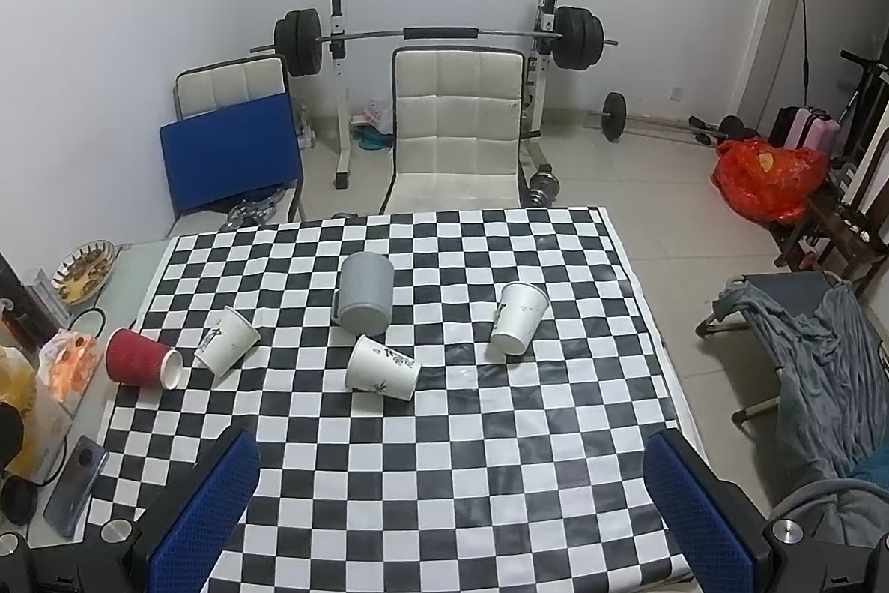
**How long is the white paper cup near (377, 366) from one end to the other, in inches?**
Roughly 3.6 inches at its longest.

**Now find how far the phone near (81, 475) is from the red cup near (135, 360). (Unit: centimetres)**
Straight line: 21.2 centimetres.

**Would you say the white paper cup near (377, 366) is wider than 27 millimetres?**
yes

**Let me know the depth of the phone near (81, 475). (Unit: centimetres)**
Maybe 49.1 centimetres.

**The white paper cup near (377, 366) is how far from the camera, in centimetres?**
Roughly 58.9 centimetres from the viewpoint.

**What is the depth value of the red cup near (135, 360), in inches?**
It's about 22.2 inches away.

